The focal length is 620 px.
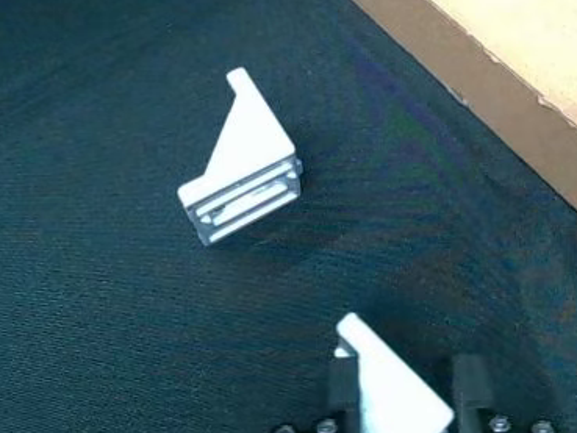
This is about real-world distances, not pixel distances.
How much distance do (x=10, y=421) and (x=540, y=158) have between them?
0.647 feet

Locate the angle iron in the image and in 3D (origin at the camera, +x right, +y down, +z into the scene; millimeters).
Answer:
(387, 411), at (25, 48, 154)

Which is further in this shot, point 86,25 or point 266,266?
point 86,25

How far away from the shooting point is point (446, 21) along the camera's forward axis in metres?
0.214

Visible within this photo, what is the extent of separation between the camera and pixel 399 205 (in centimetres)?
22.5

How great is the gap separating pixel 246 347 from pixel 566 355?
0.347 ft

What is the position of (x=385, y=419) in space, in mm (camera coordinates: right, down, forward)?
(24, 50, 154)

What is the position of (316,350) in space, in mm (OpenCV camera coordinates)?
(10, 44, 207)

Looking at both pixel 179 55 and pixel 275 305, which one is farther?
pixel 179 55

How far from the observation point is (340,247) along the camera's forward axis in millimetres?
221

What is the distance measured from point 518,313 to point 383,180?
0.068 meters

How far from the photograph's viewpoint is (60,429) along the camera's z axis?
20.6cm

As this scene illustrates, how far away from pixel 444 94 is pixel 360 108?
3.5cm

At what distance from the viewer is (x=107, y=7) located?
278mm

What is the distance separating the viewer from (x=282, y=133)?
202 millimetres

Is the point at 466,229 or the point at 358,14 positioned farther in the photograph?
the point at 358,14

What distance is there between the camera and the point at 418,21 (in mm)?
230

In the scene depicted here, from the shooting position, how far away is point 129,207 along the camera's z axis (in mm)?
236
